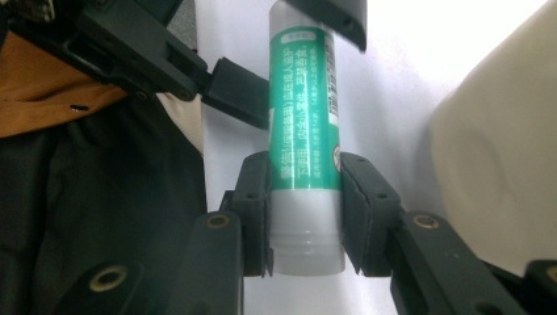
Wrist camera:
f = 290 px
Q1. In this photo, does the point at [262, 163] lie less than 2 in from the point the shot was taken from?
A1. No.

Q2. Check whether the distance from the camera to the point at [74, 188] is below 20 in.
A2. Yes.

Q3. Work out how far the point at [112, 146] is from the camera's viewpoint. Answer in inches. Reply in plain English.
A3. Around 9.6 in.

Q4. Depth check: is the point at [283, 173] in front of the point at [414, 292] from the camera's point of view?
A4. No.

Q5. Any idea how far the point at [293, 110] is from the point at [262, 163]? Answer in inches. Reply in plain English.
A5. About 0.7 in, straight-line.

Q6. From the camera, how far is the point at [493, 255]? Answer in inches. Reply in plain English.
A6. I'd say 4.0 in.

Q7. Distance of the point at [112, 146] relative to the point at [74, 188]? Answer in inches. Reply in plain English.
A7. 1.8 in

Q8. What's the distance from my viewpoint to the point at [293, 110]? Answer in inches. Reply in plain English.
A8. Close to 3.2 in.

